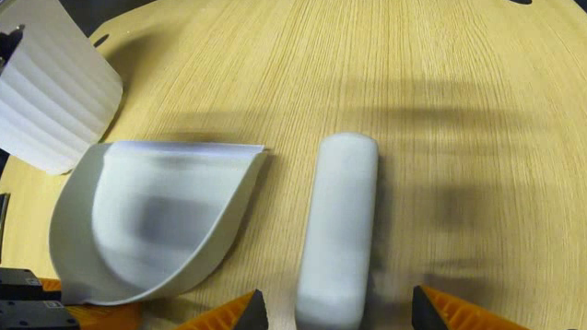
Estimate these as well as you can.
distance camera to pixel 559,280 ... 4.8 inches
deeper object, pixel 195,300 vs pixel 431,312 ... Pixel 195,300
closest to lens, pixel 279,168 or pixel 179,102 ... Pixel 279,168
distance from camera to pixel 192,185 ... 8.9 inches
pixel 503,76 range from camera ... 8.1 inches
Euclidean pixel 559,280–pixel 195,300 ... 9.6 inches
